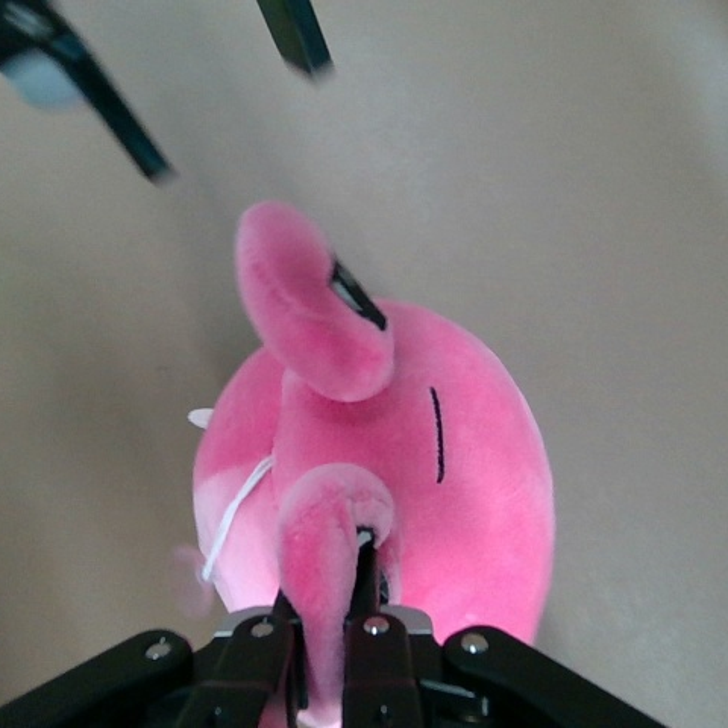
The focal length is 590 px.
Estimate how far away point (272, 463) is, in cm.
18.1
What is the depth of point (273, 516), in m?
0.176
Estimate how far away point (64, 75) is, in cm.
25.0
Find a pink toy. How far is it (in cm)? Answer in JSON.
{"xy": [373, 416], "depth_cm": 17.1}
